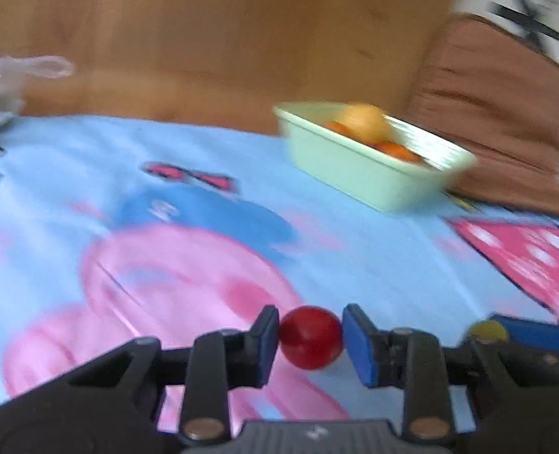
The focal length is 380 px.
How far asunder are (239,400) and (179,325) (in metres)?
0.051

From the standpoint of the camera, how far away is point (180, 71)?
43.1 cm

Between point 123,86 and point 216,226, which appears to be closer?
point 216,226

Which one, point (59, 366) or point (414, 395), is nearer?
point (414, 395)

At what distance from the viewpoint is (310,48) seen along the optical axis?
0.441 metres

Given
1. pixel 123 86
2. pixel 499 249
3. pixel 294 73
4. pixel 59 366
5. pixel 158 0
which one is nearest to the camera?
pixel 59 366

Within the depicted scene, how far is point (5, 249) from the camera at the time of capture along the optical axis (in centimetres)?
19.3

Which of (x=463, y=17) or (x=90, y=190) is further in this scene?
(x=463, y=17)

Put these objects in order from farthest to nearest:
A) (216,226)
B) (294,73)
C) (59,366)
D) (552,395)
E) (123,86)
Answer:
(294,73) → (123,86) → (216,226) → (59,366) → (552,395)

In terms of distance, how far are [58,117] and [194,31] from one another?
187 mm

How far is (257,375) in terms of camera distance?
0.343ft

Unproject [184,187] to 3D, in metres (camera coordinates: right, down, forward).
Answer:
(-0.075, -0.031, 0.295)

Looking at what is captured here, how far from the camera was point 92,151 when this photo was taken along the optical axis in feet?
1.039

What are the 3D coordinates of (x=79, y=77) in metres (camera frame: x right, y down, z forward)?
(-0.252, -0.183, 0.402)

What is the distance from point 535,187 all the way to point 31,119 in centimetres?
70.4

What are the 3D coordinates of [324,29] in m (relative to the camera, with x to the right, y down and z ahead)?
(0.051, -0.243, 0.425)

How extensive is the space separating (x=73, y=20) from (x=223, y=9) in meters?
0.189

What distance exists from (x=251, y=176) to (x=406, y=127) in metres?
0.222

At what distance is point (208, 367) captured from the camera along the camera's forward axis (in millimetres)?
84

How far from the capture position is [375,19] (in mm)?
420

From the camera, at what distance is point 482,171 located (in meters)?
0.482

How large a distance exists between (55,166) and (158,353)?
262 millimetres

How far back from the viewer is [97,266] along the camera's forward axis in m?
0.204
